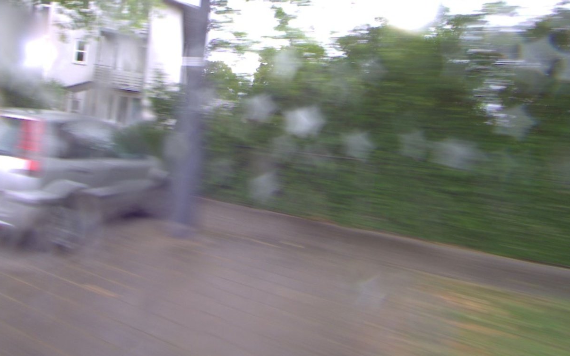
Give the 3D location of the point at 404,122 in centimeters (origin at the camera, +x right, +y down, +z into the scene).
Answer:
(211, -97, 865)

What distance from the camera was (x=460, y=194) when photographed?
326 inches

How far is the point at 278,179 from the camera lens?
9.83 metres

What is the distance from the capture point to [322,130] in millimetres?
9565

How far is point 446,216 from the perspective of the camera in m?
8.46

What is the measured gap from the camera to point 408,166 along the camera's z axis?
342 inches

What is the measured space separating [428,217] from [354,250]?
7.15 feet

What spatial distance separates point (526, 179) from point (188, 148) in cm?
539

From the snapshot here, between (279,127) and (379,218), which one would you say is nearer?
(379,218)

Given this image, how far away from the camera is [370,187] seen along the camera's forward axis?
8.94 meters

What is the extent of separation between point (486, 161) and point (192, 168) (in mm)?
4961

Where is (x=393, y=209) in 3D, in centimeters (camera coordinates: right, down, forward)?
(193, 54, 880)

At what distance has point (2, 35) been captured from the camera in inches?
329

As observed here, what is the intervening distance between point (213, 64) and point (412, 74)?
13.7 ft

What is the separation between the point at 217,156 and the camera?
10.4 meters

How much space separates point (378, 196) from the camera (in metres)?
8.90

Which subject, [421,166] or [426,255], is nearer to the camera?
[426,255]

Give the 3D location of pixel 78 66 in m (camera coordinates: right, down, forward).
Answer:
(-11.64, -6.04, 24.91)

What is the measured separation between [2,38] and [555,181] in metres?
9.97

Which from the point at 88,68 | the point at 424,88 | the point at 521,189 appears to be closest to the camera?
the point at 521,189

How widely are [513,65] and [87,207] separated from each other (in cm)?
673

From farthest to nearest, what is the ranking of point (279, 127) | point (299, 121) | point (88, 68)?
1. point (88, 68)
2. point (279, 127)
3. point (299, 121)

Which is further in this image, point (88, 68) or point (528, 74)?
point (88, 68)
